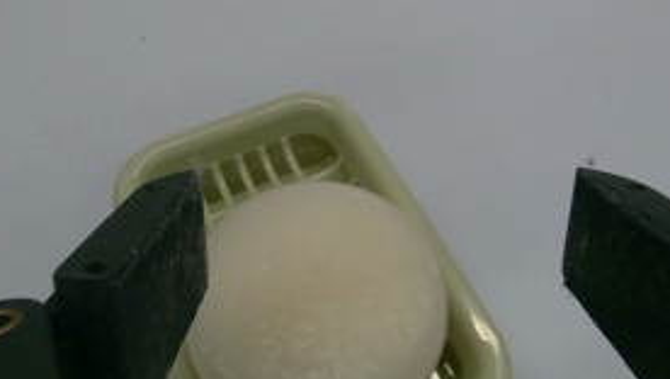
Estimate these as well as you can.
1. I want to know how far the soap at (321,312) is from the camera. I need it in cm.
12.4
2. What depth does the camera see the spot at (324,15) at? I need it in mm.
255
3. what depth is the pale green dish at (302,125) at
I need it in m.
0.187
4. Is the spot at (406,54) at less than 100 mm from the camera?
No
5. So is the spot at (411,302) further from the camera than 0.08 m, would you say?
Yes
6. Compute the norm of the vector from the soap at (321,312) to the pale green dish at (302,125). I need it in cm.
8.2
